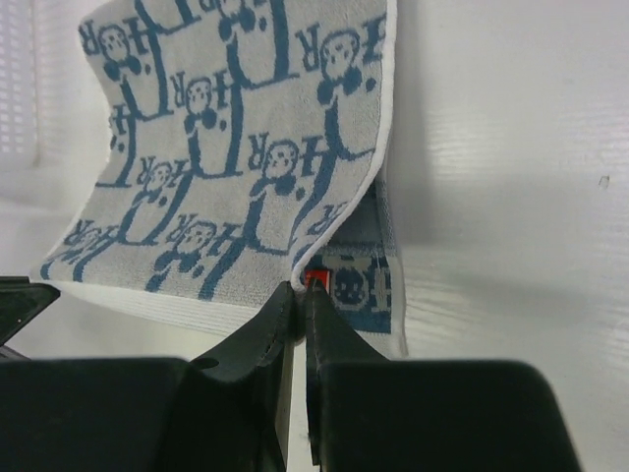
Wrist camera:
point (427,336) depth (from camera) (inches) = 8
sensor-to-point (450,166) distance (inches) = 8
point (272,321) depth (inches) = 4
